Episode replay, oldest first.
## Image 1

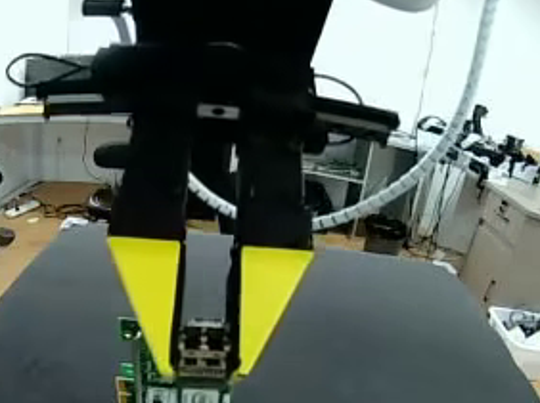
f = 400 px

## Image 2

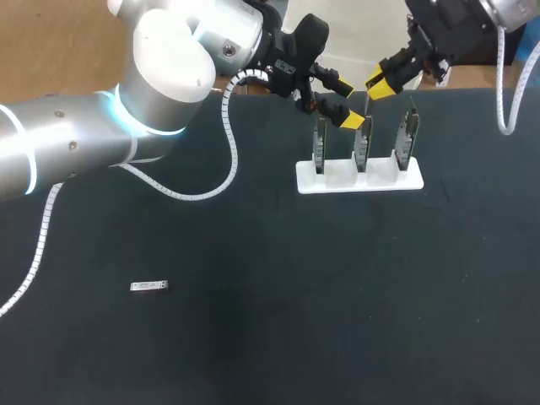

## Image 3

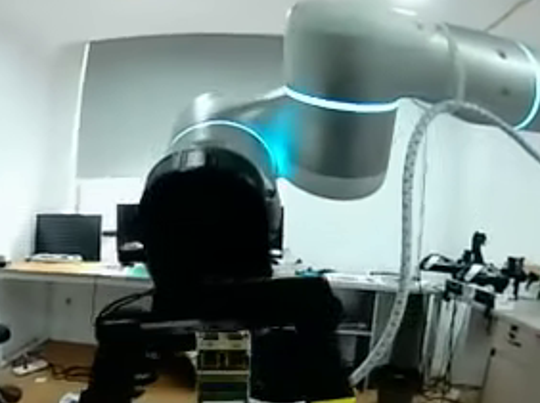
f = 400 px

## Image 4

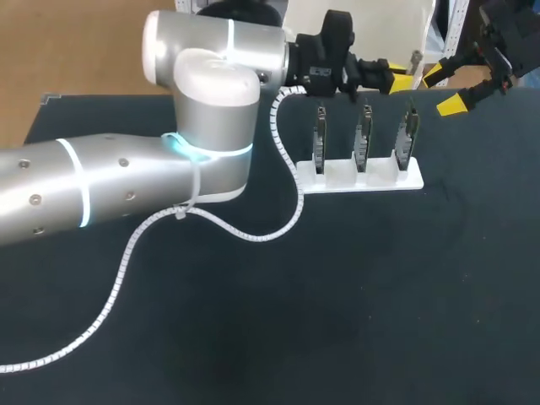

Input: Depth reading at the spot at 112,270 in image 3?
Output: 250 cm
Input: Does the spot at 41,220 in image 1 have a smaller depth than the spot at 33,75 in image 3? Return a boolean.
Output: true
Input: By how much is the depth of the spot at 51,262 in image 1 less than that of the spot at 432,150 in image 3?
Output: 249 cm
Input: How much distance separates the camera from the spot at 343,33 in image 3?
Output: 28 cm
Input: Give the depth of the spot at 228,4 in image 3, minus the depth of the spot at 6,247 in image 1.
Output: 59 cm
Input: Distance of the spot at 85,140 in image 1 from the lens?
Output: 299 cm
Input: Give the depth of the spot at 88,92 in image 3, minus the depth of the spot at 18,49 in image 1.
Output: 51 cm
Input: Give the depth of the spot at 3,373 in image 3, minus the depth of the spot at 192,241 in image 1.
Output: 147 cm
